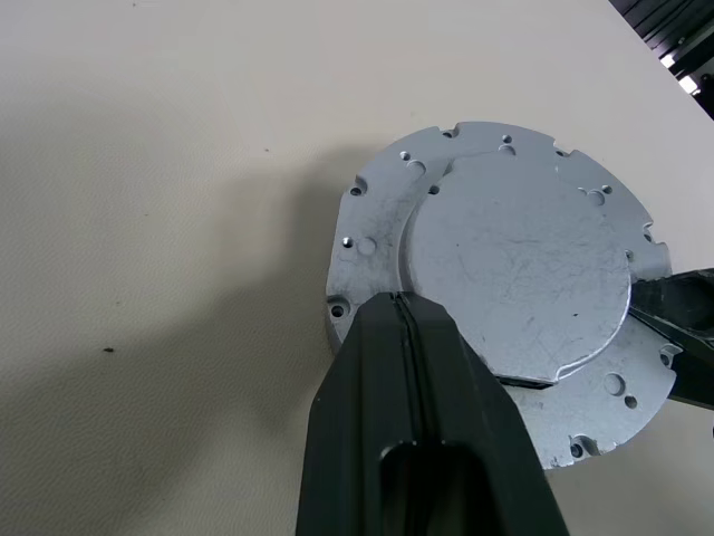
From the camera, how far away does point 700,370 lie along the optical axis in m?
0.113

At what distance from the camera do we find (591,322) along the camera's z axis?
10.4cm

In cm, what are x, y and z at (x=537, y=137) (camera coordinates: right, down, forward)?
(5.6, -4.1, 13.6)

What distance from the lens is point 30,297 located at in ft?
0.322

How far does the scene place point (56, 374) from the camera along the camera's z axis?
9.5 cm

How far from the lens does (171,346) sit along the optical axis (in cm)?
10.8

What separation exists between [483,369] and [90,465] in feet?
0.273

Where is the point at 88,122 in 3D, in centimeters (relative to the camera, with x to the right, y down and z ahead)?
(-7.4, -4.1, 12.0)

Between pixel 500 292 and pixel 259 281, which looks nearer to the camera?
pixel 500 292

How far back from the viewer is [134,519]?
0.090 meters

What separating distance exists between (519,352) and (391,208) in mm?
47

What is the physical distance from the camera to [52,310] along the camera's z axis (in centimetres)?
9.9

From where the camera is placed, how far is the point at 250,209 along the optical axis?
0.132m

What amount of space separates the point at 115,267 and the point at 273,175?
0.181 feet

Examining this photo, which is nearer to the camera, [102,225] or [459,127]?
[102,225]

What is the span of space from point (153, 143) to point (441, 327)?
10.1cm

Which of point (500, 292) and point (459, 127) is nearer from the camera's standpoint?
point (500, 292)
